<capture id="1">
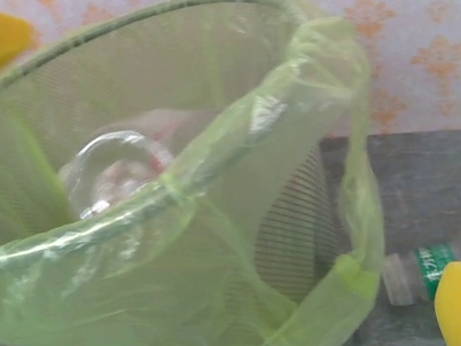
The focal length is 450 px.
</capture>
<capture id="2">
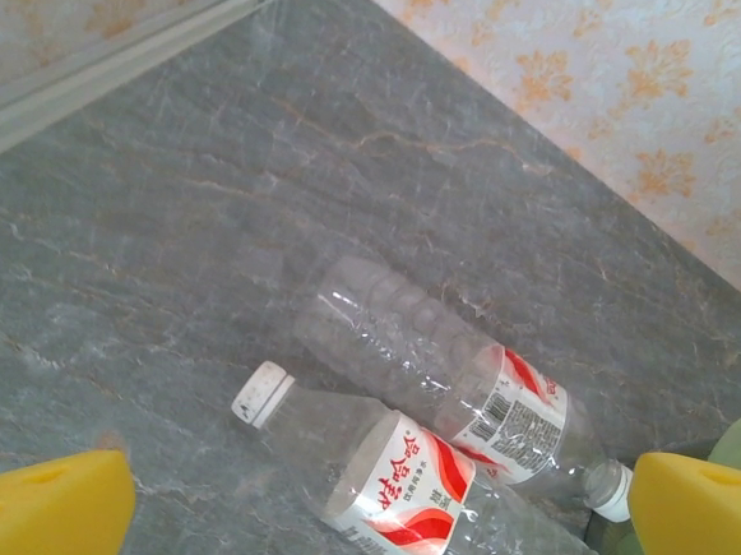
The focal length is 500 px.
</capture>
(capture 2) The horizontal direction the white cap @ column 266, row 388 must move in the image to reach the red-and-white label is right.
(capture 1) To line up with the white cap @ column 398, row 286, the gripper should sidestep right.
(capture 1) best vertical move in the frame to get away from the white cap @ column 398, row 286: up
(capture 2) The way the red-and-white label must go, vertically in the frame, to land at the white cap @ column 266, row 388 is up.
